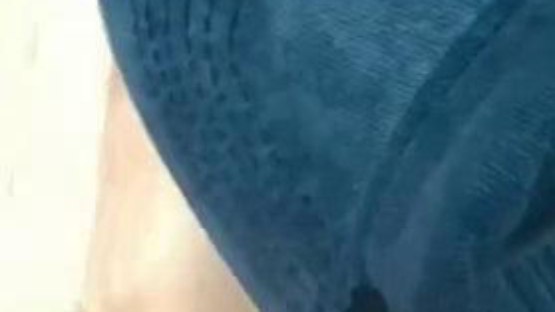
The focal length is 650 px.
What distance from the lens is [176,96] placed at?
0.135 meters

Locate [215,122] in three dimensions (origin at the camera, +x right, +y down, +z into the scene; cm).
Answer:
(-1.2, -0.6, 13.1)

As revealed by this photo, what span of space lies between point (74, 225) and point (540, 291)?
0.127m

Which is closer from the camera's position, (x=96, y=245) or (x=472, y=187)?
(x=472, y=187)

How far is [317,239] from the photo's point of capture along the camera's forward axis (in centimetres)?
12.0

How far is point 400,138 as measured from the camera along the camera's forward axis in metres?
0.105

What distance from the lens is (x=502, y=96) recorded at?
0.096 m

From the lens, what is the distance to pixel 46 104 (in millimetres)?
195

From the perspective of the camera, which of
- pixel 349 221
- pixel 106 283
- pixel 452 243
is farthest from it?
pixel 106 283

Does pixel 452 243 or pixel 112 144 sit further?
pixel 112 144

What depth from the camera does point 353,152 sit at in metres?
0.112

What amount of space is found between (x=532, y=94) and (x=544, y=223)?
20 mm

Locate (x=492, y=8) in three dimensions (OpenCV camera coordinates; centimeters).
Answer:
(3.4, -2.3, 10.1)

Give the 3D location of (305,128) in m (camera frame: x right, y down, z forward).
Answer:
(0.005, -0.005, 0.119)

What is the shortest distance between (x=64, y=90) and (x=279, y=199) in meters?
0.097

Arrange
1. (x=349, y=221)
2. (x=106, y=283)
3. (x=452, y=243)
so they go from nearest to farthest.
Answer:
(x=452, y=243), (x=349, y=221), (x=106, y=283)

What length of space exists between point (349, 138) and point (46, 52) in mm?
120

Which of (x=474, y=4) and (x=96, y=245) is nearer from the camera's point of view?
(x=474, y=4)

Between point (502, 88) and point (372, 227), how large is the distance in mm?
31

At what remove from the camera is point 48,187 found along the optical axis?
0.622ft

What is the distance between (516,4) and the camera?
9.9cm

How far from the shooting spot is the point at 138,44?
0.137 meters

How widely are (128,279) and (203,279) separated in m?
0.021
